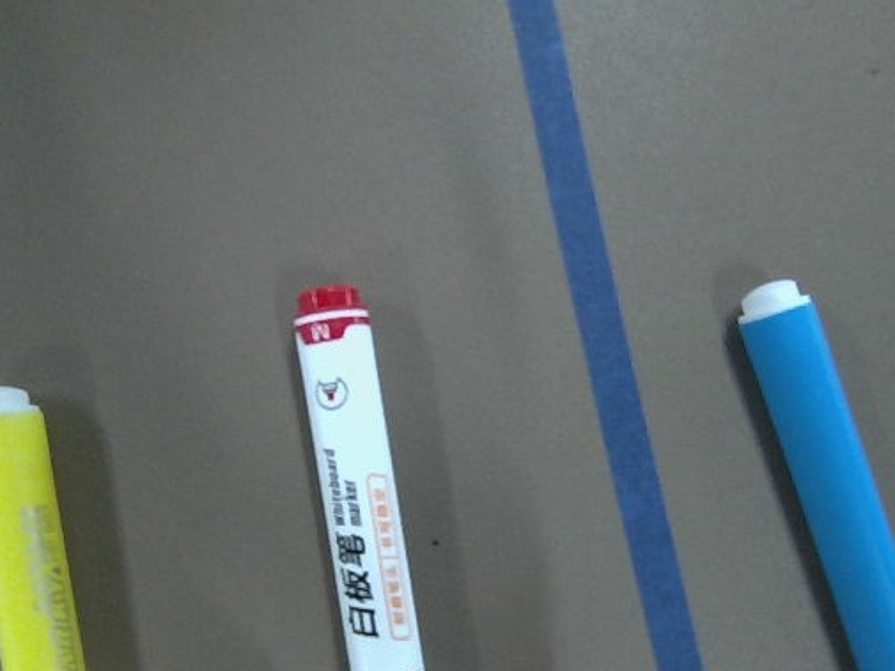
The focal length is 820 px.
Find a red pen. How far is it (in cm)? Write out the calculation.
Location: (367, 578)
Endpoints: (334, 568), (406, 556)
Size in the image = √((406 - 334)² + (568 - 556)²) = 73 px
Physical size ≈ 1.5 cm
Distance = focal length × physical size / size in the image = 820 × 1.5 / 73 = 16.8 cm
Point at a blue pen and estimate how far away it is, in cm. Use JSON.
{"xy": [855, 549], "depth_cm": 17.0}
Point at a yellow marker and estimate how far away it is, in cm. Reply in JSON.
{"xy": [31, 604], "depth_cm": 16.3}
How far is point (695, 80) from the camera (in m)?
0.183
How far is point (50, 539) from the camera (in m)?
0.167
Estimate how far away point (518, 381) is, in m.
0.181
